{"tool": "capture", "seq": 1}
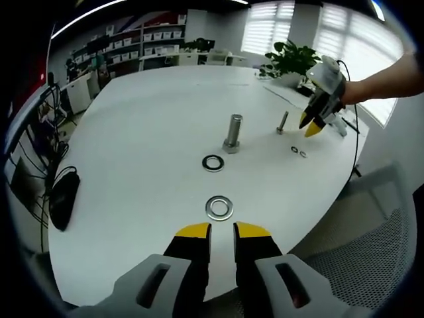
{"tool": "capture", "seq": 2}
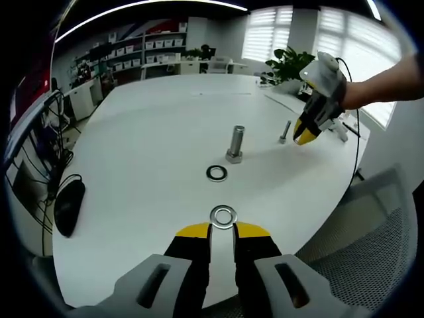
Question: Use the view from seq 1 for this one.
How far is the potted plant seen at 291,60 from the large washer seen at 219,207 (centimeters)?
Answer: 100.7 cm

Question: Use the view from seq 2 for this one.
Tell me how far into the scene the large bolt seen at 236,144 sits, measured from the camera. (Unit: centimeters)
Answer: 23.9 cm

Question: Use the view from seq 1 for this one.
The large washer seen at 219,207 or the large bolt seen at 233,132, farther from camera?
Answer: The large bolt

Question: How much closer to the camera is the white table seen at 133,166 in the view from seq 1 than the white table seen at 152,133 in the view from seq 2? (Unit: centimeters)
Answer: 10.1 cm

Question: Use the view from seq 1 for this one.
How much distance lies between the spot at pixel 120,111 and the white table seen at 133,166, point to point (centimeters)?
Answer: 25.5 cm

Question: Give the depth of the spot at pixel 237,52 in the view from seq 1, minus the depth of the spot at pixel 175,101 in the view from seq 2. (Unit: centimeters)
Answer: 329.1 cm

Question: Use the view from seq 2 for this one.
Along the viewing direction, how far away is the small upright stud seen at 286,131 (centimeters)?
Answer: 31.2 cm

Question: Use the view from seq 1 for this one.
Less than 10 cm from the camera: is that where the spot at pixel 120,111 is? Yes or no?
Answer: No

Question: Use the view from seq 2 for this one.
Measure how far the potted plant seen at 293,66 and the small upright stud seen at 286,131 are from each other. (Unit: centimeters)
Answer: 77.1 cm

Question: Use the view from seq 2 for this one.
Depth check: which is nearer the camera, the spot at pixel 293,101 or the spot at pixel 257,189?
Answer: The spot at pixel 257,189

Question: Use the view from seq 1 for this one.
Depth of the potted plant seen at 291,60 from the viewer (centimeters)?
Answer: 66.2 cm

